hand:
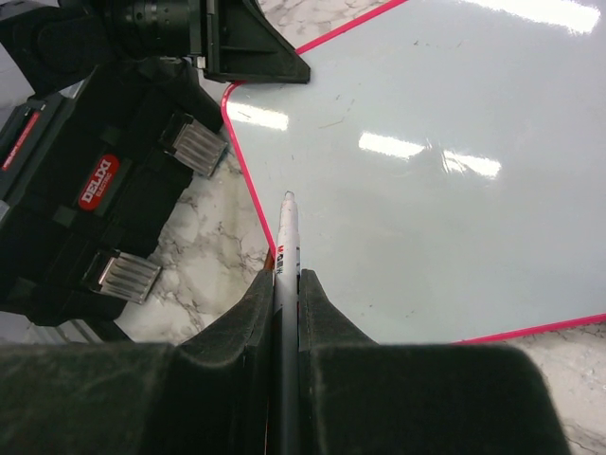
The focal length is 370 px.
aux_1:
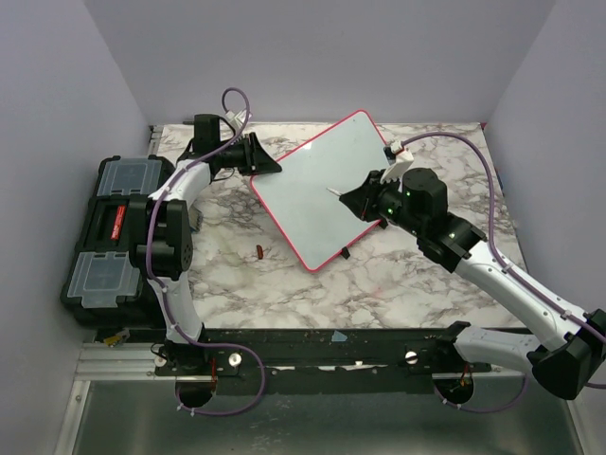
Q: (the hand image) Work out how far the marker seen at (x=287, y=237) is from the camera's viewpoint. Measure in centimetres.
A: 15.3
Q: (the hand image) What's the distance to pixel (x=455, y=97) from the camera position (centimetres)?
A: 29.7
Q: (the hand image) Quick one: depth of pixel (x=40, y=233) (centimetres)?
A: 45.3
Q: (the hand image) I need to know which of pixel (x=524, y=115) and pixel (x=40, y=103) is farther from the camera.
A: pixel (x=40, y=103)
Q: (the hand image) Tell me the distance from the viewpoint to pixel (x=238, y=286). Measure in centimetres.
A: 50.2
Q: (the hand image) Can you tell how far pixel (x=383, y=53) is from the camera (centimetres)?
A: 30.8
